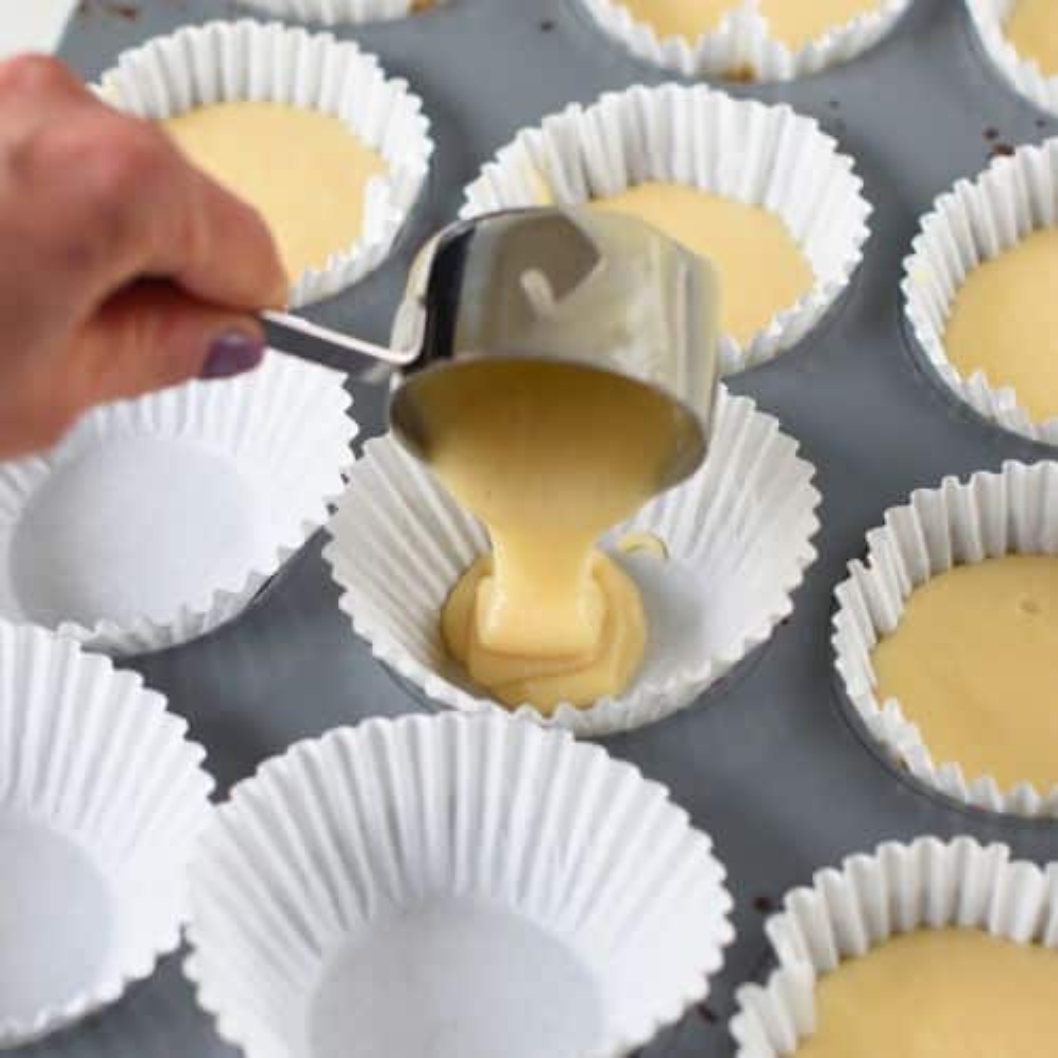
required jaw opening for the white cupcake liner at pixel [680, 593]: 0.07 m
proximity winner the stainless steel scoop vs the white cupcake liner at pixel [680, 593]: the stainless steel scoop
